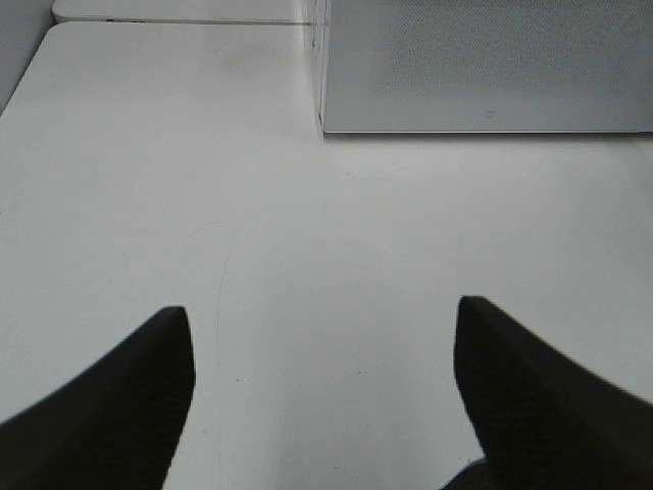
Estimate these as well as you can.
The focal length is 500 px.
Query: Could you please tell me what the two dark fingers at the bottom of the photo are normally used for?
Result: Gripping and holding objects.
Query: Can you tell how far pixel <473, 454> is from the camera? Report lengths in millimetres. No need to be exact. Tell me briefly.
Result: 353 mm.
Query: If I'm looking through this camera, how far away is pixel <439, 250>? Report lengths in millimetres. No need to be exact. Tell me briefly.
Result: Estimated at 469 mm.
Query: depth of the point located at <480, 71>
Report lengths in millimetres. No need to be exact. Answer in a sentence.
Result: The camera is 511 mm from the point located at <480, 71>.
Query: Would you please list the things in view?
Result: There are two dark gripper fingers, a pale, smooth surface with small specks, a grey panel with a finely dotted area, part of a white object at the top left, and a dark object at the bottom edge.
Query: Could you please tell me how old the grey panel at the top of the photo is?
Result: I can't tell its age from the photo.
